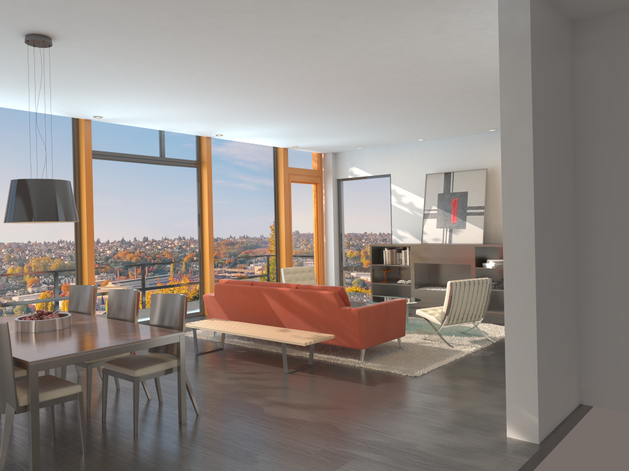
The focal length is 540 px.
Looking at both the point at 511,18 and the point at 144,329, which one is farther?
the point at 144,329

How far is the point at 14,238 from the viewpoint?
23.9 ft

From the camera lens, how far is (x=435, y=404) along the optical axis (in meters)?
4.56

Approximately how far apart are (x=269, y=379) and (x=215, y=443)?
5.28 ft

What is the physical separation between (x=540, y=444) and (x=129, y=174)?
7030 mm

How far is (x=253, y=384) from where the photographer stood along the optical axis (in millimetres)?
5282

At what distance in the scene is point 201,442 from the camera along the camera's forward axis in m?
3.86

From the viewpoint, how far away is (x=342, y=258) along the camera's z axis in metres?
12.0

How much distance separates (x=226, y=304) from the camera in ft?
23.4

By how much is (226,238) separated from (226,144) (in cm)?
175

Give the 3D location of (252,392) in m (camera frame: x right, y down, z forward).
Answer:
(-0.57, 1.49, 5.01)

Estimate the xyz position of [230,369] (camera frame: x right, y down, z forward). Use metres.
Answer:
(-0.90, 1.49, 5.86)

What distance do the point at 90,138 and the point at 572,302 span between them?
263 inches

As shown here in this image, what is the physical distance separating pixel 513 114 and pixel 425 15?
1.13 meters

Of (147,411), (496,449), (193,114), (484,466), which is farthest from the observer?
(193,114)

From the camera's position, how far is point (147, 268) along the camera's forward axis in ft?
29.0

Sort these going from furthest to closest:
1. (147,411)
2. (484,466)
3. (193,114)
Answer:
1. (193,114)
2. (147,411)
3. (484,466)

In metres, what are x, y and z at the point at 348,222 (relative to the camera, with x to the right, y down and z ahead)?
(0.74, -0.18, 11.89)

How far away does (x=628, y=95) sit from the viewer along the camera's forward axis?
423 centimetres

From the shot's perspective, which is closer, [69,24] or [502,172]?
[502,172]

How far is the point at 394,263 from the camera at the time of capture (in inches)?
410

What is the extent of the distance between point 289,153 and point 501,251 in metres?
4.65

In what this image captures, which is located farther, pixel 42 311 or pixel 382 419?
pixel 42 311
